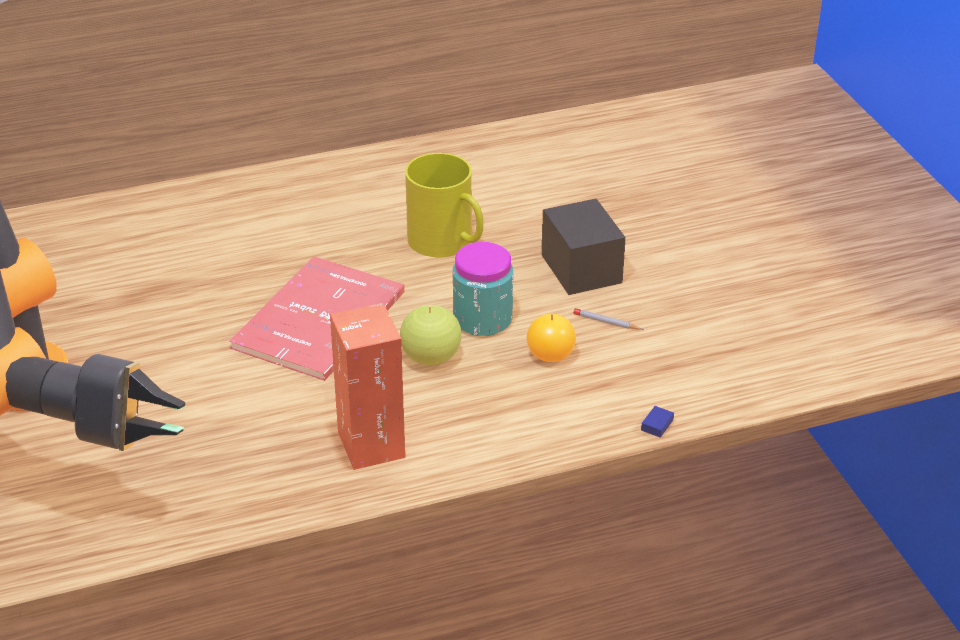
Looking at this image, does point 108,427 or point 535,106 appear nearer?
point 108,427

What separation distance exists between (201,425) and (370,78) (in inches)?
83.83

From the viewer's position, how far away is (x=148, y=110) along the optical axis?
386.8cm

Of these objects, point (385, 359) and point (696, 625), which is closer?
point (385, 359)

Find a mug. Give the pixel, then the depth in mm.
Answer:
(440, 205), 2202 mm

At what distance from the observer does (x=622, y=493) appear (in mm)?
2860

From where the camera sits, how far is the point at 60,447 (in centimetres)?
195.2

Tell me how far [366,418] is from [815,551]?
45.20 inches

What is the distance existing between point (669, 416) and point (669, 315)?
0.216 m

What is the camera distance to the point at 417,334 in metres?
2.028

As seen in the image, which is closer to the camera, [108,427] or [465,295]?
[108,427]

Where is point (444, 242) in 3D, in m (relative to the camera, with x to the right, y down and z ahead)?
(-0.049, -0.106, 2.241)

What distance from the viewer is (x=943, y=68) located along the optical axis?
7.649 ft

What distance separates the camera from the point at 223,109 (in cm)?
387.2

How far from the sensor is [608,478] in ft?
9.480

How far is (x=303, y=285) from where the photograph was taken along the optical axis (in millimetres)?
2183

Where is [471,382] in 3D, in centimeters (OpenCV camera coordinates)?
(-1.1, 7.8, 204.7)

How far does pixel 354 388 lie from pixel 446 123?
6.727 feet

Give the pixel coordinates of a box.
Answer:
[368,385]
